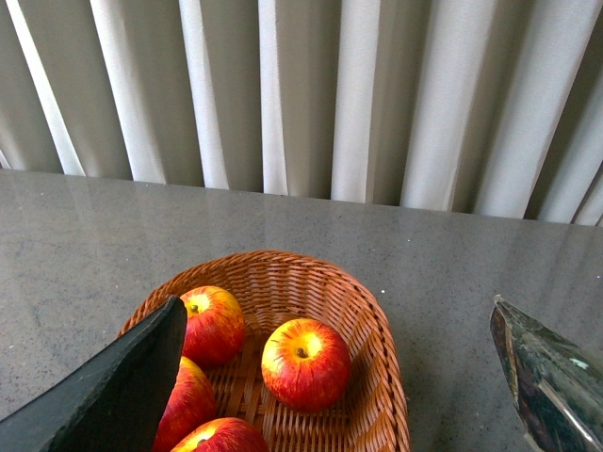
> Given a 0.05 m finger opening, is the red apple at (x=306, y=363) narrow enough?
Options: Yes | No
No
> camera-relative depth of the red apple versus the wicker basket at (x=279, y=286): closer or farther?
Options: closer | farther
closer
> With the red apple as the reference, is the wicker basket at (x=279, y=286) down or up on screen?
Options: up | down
up
